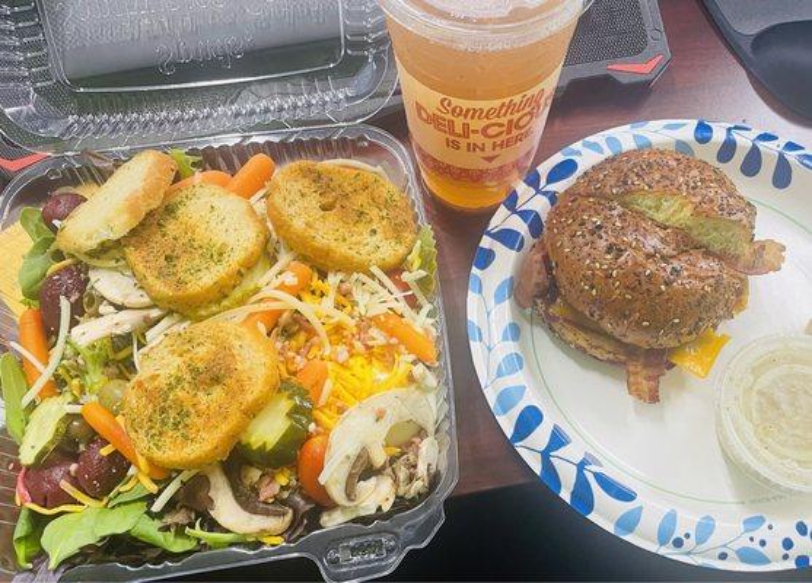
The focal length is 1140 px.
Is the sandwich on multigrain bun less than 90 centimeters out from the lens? yes
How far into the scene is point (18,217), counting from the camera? 56.3 centimeters
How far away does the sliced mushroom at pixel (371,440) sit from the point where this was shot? 48.4 centimeters
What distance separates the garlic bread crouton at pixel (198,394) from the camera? 47.6 centimeters
